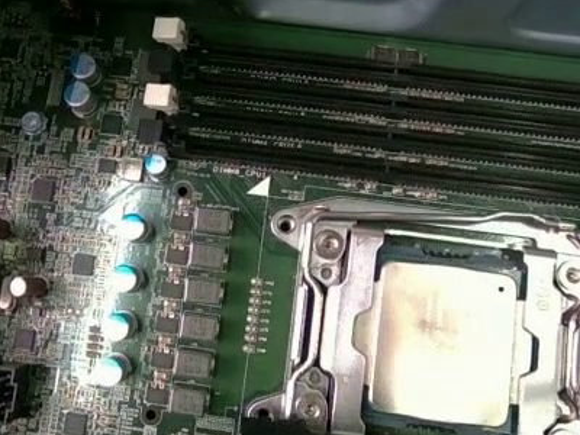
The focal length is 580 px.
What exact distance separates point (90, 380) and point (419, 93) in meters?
0.131

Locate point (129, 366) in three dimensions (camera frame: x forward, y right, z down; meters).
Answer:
(0.166, -0.047, 0.044)

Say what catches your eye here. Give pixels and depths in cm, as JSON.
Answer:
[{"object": "cpu cover", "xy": [577, 338], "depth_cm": 17.0}]

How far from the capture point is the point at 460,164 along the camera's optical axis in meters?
0.177

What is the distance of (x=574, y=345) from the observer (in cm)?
16.9

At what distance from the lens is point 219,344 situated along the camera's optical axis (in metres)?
0.168

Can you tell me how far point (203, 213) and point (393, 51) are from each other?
0.255ft

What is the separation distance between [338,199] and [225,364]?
5.9cm

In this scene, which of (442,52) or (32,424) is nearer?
(32,424)

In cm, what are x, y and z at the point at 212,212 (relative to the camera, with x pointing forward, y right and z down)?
(16.6, -2.3, -0.2)

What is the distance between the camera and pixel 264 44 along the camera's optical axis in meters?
0.179

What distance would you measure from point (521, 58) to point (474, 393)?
10.1 cm

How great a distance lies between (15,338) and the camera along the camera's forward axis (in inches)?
6.45

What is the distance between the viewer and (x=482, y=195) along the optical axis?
0.177 m

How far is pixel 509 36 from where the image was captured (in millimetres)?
179

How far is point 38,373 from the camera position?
0.164 m
